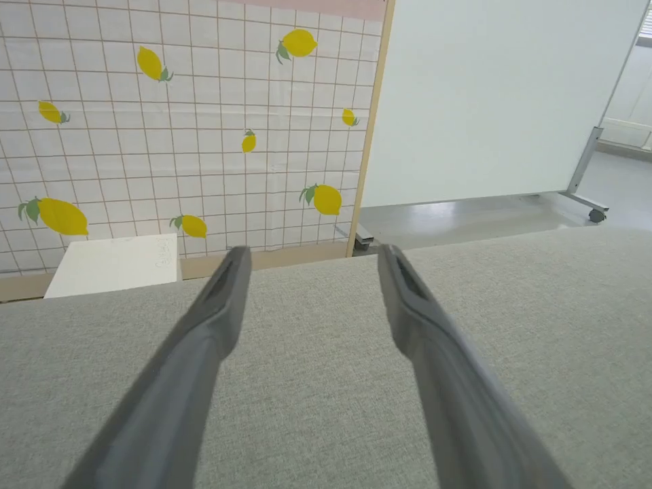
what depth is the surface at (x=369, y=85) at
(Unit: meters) 0.760 meters
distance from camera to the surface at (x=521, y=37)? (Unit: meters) 1.058 meters
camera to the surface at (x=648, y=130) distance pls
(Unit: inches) 104.3 inches
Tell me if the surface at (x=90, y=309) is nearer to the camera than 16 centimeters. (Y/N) N
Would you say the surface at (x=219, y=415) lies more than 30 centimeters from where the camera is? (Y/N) N
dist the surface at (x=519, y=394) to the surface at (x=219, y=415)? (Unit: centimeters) 19.1 centimeters
